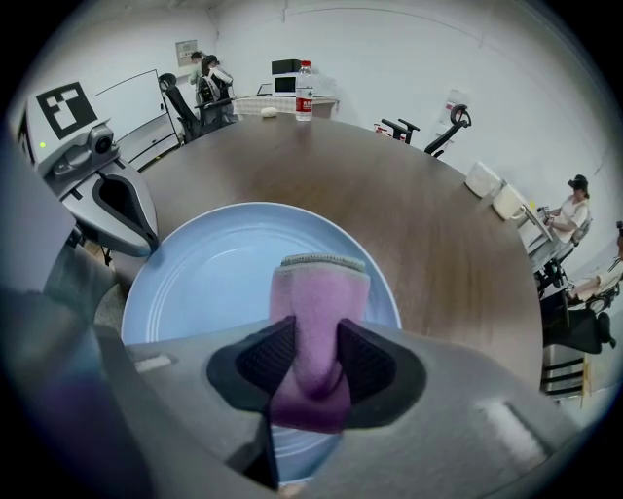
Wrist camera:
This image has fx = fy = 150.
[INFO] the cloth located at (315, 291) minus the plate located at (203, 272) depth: -0.033 meters
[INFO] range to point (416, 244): 0.187 meters
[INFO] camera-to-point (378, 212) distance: 0.214 meters
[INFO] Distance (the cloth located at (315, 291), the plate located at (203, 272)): 0.125 meters
